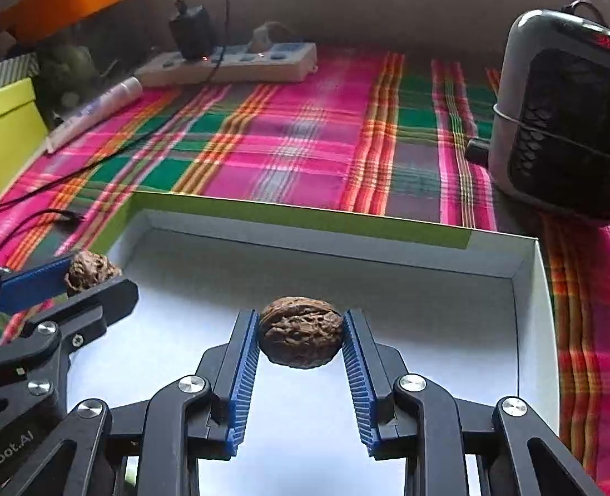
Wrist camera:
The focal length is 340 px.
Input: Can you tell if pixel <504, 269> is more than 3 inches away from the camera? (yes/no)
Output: yes
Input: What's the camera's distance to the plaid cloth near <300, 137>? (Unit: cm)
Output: 27.7 centimetres
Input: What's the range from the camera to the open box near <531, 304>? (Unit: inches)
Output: 5.4 inches
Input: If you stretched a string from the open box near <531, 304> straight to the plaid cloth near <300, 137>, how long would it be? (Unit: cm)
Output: 21.6 centimetres
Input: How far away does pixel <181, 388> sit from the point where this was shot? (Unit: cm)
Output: 7.6 centimetres
